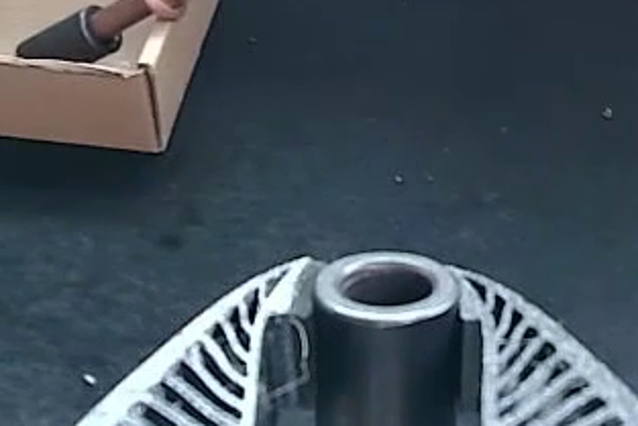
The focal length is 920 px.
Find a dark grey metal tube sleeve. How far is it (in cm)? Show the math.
Position in the image: (386, 335)
Endpoints: (316, 404), (455, 404)
Apparent span = 455 − 316 = 139 px
Physical span ≈ 1.8 cm
Depth = focal length × physical span ÷ apparent span = 920 × 1.8 ÷ 139 = 11.9 cm
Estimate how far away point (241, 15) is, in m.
0.367
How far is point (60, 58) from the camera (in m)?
0.310
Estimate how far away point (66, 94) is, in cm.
29.3
